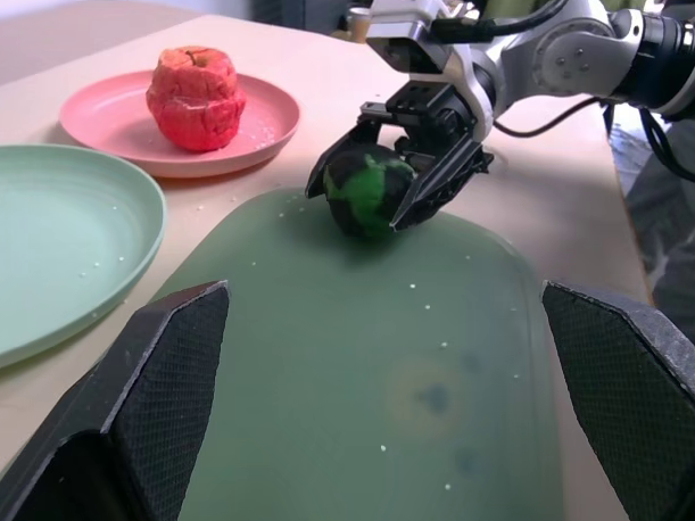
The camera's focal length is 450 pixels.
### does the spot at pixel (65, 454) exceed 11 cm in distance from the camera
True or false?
false

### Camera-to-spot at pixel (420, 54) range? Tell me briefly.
I'd say 25.8 cm.

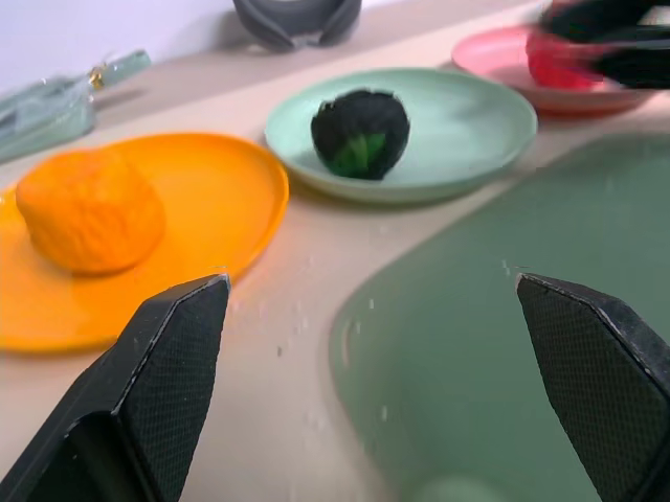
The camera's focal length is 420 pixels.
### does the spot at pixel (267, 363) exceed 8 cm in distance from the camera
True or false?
true

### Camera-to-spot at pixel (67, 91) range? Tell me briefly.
I'd say 41.4 cm.

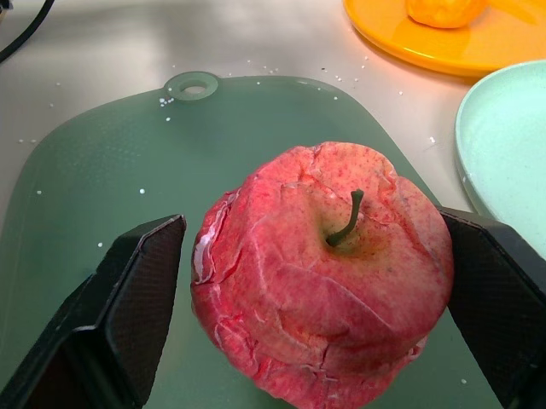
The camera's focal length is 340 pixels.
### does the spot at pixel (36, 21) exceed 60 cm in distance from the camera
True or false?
false

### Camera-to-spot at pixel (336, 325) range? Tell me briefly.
I'd say 6.6 cm.

